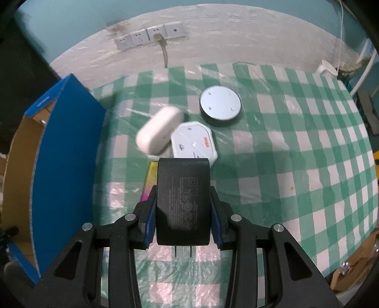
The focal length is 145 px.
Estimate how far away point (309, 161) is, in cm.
13.8
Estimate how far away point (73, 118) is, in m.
0.149
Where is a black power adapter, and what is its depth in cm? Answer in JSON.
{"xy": [183, 201], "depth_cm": 9.9}
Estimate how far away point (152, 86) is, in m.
0.222
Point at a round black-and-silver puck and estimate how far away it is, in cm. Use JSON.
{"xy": [221, 104], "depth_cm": 17.3}
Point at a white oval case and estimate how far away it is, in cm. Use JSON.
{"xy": [160, 132], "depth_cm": 16.3}
